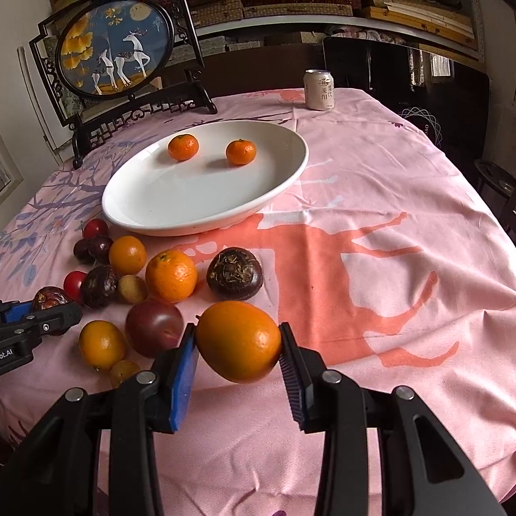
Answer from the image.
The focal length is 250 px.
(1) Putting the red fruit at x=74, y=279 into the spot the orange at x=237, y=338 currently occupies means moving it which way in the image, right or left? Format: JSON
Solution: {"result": "right"}
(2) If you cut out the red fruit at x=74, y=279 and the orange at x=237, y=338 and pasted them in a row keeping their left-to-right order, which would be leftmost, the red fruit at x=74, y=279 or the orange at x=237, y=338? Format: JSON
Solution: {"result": "the red fruit"}
